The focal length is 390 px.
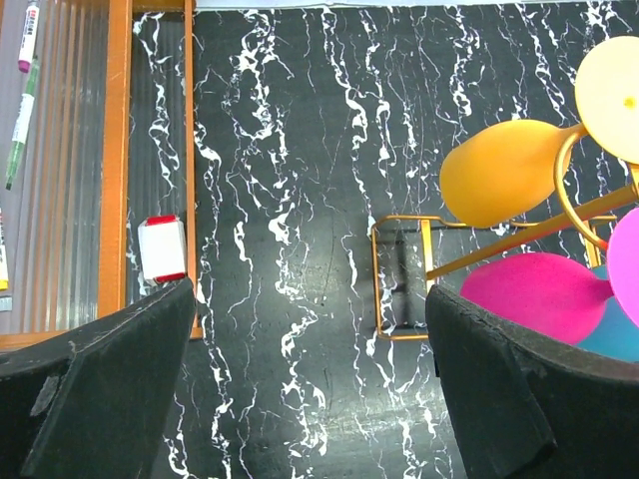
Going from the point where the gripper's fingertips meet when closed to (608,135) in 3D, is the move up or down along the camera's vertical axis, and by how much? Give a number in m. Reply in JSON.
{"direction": "up", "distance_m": 0.076}

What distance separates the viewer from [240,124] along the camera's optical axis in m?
0.545

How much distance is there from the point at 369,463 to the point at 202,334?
25.5 cm

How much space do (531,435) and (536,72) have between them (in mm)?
712

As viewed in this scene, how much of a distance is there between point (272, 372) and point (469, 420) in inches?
15.72

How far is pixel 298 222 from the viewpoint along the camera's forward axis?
0.524m

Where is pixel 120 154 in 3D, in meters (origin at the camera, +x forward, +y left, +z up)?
(0.358, 0.177, 0.081)

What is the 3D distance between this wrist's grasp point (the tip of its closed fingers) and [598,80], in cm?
20.3

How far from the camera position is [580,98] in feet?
0.688

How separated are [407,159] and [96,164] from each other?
398 millimetres

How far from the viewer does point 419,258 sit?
0.534m

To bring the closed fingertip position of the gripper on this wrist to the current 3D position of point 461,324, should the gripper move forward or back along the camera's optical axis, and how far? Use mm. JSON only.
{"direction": "back", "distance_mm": 37}

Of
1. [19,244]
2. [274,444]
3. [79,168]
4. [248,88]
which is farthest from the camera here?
[248,88]

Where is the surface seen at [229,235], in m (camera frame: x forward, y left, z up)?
(0.509, 0.108, 0.009)

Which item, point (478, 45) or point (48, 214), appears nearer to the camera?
point (48, 214)

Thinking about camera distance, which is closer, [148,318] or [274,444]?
[148,318]

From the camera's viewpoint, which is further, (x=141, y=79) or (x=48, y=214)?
(x=141, y=79)

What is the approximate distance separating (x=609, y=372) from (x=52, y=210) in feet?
1.351

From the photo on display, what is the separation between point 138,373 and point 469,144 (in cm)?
33.2

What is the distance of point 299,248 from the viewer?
20.35 inches

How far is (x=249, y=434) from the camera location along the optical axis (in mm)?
461

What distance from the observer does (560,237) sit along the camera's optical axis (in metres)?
0.568

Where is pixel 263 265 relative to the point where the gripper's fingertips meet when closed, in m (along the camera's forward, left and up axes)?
(0.357, 0.061, -0.012)

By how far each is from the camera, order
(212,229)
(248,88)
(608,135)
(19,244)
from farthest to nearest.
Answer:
(248,88) → (212,229) → (19,244) → (608,135)

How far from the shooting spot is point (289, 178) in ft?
1.761

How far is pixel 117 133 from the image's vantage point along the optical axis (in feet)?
1.191

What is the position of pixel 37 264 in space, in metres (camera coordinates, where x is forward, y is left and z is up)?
(0.338, 0.240, -0.020)
